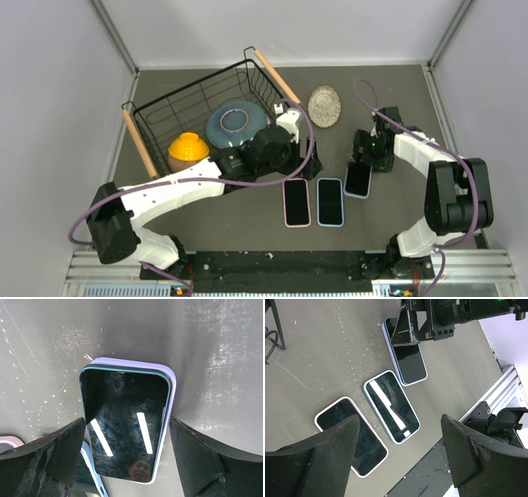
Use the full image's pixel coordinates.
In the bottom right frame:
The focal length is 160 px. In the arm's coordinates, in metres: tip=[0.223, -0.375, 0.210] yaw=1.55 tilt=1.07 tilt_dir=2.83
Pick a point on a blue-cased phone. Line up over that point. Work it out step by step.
Blue-cased phone: pixel (391, 407)
Going straight down, the gripper lands at: (356, 418)
Offset right in the picture ≈ 0.072 m
Offset up in the picture ≈ 0.026 m
Picture right, in the arm's axes = (cos(yaw), sin(yaw)) = (cos(1.55), sin(1.55)) = (0.021, 1.000)
Picture up, in the arm's axes = (-sin(yaw), cos(yaw)) = (-1.000, 0.021)
Move = offset right × picture right + offset up × picture up = 0.072 × (0.021, 1.000) + 0.026 × (-1.000, 0.021) = (-0.024, 0.073) m
Target = tip + move = (0.223, -0.375) + (-0.024, 0.073) = (0.199, -0.302) m
Distance to move = √((-0.024)² + 0.073²) = 0.077 m
Lined up before moving (within 0.02 m)? 0.077 ≥ 0.02, so no
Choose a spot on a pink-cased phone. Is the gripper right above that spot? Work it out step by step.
Pink-cased phone: pixel (368, 448)
Going straight down, the gripper lands at: (356, 418)
Offset right in the picture ≈ 0.025 m
Offset up in the picture ≈ -0.057 m
Picture right, in the arm's axes = (cos(yaw), sin(yaw)) = (cos(1.55), sin(1.55)) = (0.021, 1.000)
Picture up, in the arm's axes = (-sin(yaw), cos(yaw)) = (-1.000, 0.021)
Move = offset right × picture right + offset up × picture up = 0.025 × (0.021, 1.000) + (-0.057) × (-1.000, 0.021) = (0.058, 0.024) m
Target = tip + move = (0.223, -0.375) + (0.058, 0.024) = (0.281, -0.351) m
Distance to move = √(0.058² + 0.024²) = 0.063 m
Lined up (within 0.02 m)? 0.063 ≥ 0.02, so no
